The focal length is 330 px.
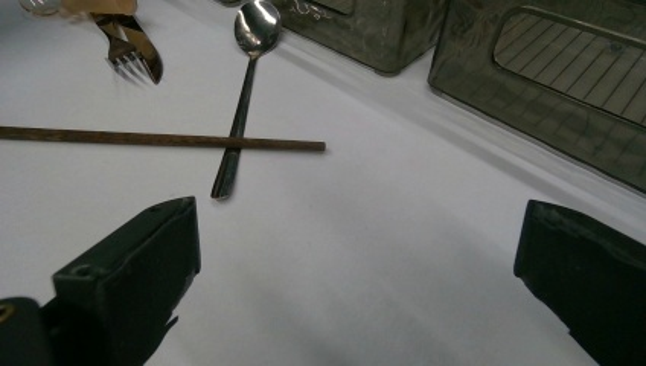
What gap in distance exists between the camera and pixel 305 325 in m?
0.128

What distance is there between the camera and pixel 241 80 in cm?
23.2

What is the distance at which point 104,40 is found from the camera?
27.9 cm

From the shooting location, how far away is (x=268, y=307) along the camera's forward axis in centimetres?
13.4

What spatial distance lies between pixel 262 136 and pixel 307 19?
0.109 m

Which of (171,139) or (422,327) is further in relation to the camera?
(171,139)

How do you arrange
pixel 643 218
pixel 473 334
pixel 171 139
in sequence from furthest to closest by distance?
1. pixel 171 139
2. pixel 643 218
3. pixel 473 334

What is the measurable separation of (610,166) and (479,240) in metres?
0.083

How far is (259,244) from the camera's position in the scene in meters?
0.151

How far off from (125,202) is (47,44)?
212mm

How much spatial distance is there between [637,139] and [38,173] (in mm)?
309

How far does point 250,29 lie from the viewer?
25.2 centimetres

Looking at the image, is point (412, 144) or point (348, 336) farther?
point (412, 144)

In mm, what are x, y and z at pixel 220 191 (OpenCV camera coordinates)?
(-52, 4, 169)

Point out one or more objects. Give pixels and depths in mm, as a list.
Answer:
- knife [143, 46]: 262 mm
- spoon [243, 115]: 208 mm
- fork [125, 64]: 251 mm

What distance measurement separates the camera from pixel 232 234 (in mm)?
156

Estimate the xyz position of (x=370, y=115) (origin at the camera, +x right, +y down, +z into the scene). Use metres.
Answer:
(0.030, -0.041, 0.202)

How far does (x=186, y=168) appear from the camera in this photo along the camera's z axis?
18.3 centimetres
